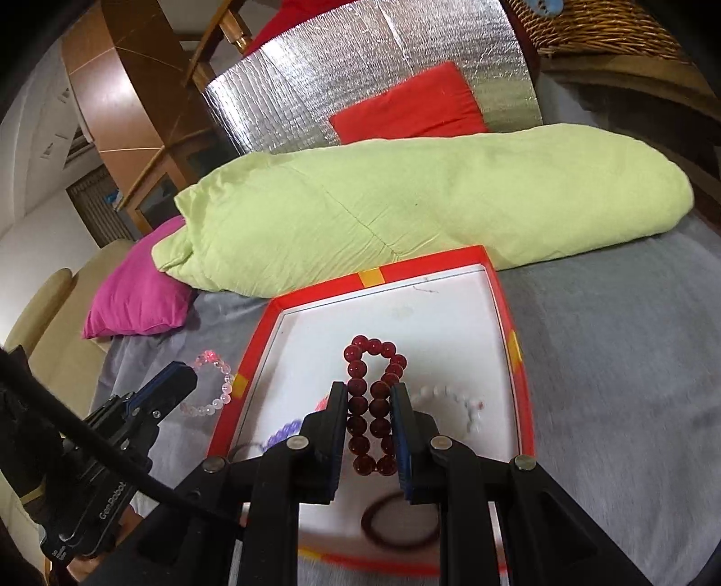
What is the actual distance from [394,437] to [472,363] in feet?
0.420

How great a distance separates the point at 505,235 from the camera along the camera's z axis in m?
0.239

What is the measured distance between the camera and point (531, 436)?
0.122 meters

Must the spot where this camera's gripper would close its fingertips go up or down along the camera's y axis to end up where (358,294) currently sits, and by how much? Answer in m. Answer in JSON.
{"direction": "up", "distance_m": 0.063}

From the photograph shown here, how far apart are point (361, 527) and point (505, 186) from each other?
12.21 inches

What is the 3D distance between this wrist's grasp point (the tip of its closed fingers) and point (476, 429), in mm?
89

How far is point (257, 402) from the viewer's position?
273 mm

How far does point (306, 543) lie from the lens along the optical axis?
0.147 metres

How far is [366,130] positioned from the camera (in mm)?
653

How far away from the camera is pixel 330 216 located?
0.955 feet

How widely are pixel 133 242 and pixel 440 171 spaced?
49.54 inches

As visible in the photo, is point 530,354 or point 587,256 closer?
point 530,354

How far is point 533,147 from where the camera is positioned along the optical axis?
0.228 m

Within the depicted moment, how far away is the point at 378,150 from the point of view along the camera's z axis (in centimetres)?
29.2

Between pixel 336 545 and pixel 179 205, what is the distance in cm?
54.7

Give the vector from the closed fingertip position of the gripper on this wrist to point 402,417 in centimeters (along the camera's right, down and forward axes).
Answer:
(1.2, -0.1, -3.5)

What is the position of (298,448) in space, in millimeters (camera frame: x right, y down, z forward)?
(-20, 39, 76)

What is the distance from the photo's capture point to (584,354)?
163 millimetres

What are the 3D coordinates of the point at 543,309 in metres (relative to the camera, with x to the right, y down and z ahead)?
(0.157, -0.007, 0.208)

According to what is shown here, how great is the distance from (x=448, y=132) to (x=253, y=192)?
52.6 cm

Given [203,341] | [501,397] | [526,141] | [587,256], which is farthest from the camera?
[203,341]

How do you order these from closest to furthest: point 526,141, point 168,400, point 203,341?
1. point 168,400
2. point 526,141
3. point 203,341

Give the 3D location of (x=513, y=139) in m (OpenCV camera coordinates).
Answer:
(0.187, -0.224, 0.259)

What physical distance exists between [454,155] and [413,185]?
61 millimetres

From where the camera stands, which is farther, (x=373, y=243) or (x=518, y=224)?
(x=373, y=243)

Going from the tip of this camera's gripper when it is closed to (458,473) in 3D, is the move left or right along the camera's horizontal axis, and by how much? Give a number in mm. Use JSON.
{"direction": "right", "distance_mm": 24}

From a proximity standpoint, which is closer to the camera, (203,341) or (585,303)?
(585,303)
